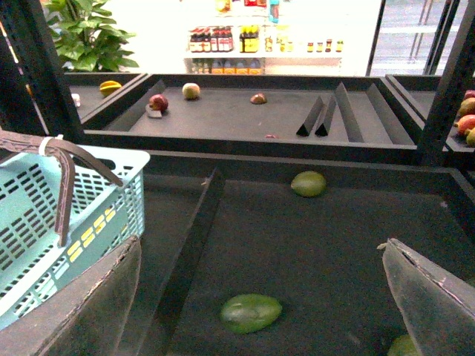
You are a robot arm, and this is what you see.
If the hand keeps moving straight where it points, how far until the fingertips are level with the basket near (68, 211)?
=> 0.227m.
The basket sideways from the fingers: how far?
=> Left: 0.224m.
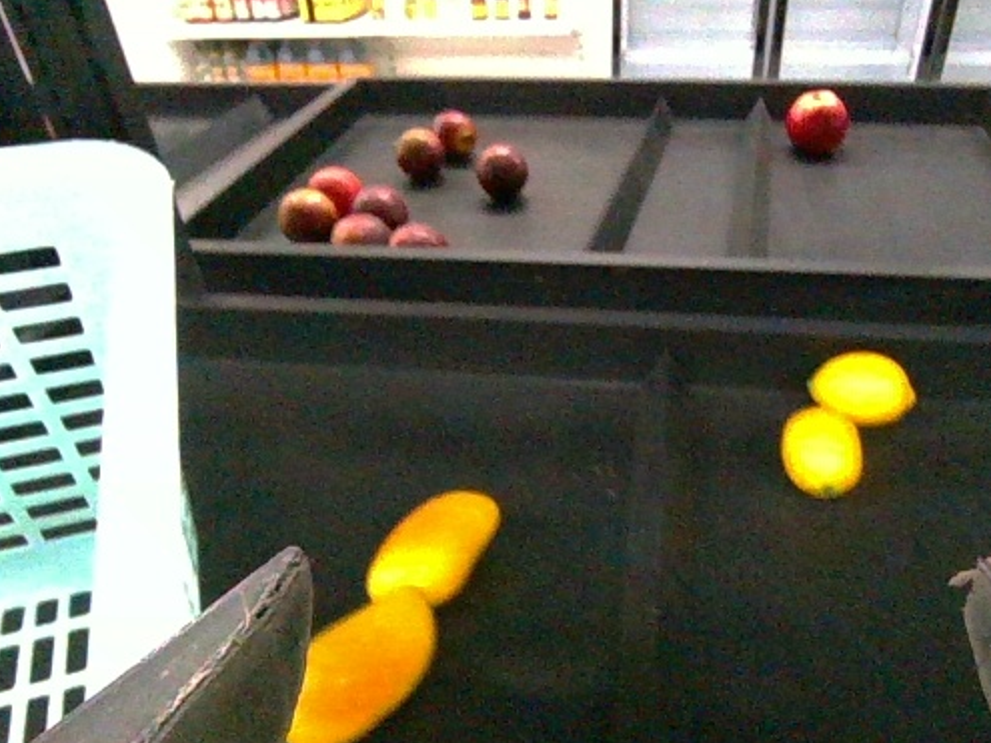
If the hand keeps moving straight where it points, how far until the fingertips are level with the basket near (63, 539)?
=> 0.214m.
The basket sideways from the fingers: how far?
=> Left: 0.249m.
